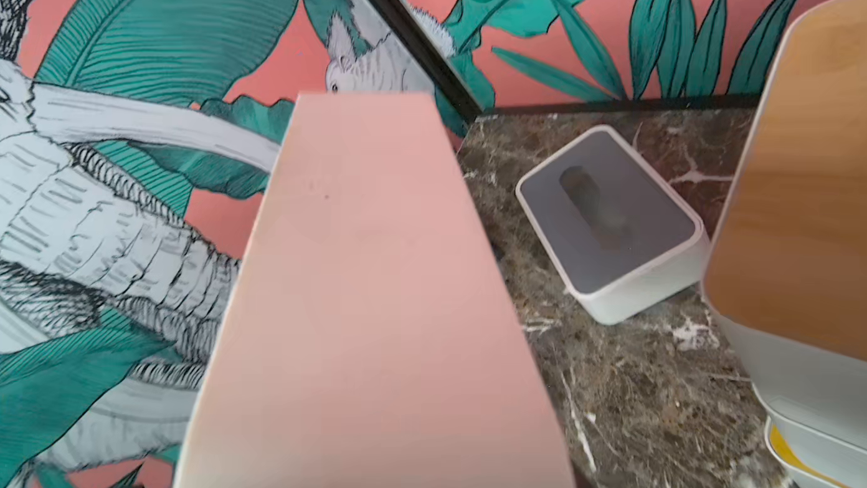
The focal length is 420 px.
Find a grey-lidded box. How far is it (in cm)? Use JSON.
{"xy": [620, 232], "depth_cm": 40.3}
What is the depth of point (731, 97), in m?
0.479
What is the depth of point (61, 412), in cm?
49.6
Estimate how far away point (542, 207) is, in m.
0.479
